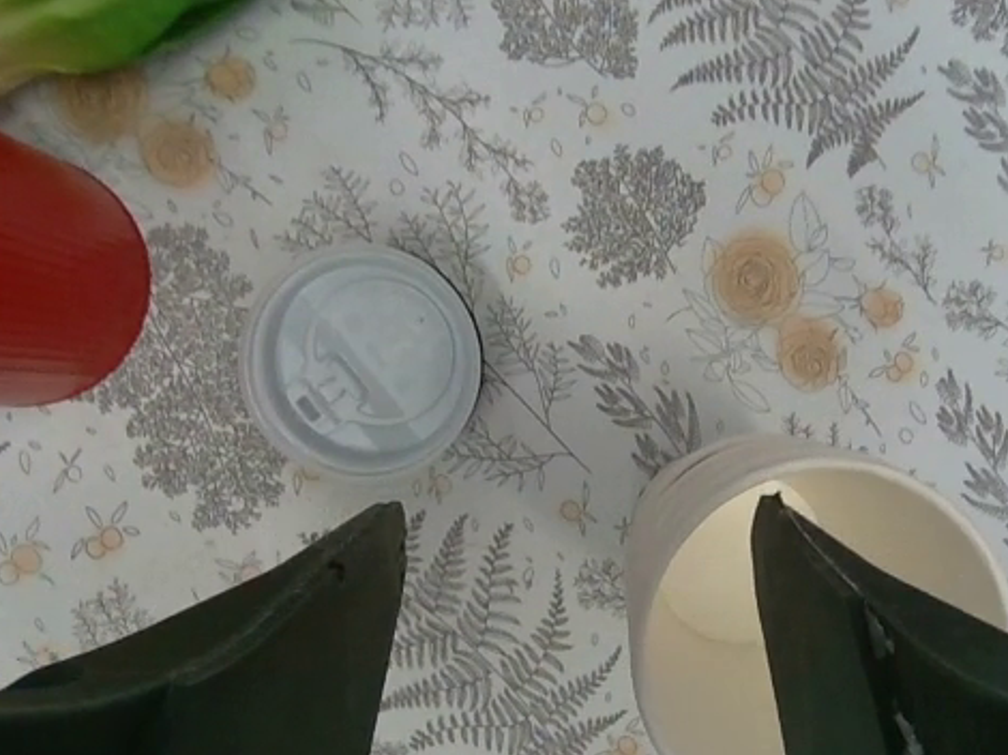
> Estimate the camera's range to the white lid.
About 0.333 m.
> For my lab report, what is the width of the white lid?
My estimate is 0.092 m.
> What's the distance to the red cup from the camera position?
Roughly 0.270 m from the viewpoint.
